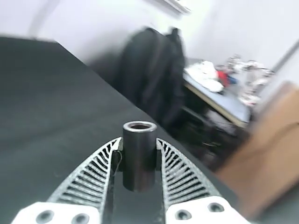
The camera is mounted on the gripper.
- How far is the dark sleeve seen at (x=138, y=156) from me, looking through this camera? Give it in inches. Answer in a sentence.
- From where the picture was taken, the dark sleeve seen at (x=138, y=156) is about 4.8 inches away.
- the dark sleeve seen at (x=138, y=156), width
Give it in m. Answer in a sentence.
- The span of the dark sleeve seen at (x=138, y=156) from edge to edge is 0.020 metres.
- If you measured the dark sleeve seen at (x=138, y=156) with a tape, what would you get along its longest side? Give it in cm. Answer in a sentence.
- The real-world length of the dark sleeve seen at (x=138, y=156) comes to approximately 4.3 centimetres.
